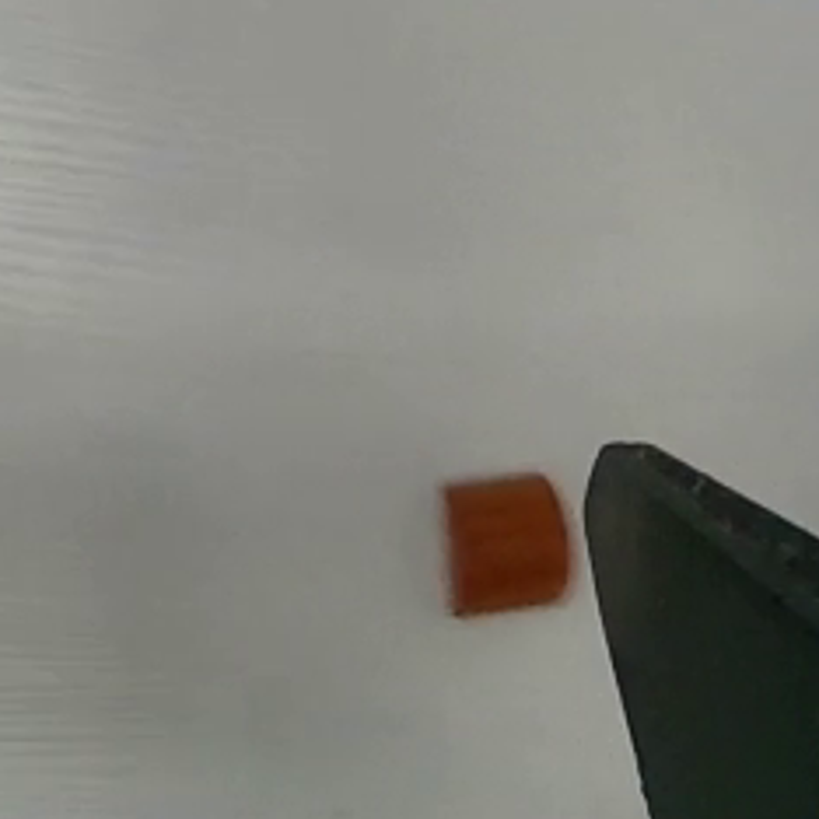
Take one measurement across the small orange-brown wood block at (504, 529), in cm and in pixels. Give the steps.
Physical size ≈ 3.4 cm
Edge pixels: (498, 477), (514, 606)
Apparent size = √((514 − 498)² + (606 − 477)²) = 130 px
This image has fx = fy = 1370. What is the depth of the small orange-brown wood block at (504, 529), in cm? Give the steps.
Depth = focal length × physical size / apparent size = 1370 × 3.4 / 130 = 35.8 cm
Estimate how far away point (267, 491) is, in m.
0.35
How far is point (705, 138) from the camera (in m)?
0.37
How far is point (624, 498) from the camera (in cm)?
13.8
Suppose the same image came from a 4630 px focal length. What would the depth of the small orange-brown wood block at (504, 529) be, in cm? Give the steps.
Depth = focal length × physical size / apparent size = 4630 × 3.4 / 130 = 121.1 cm
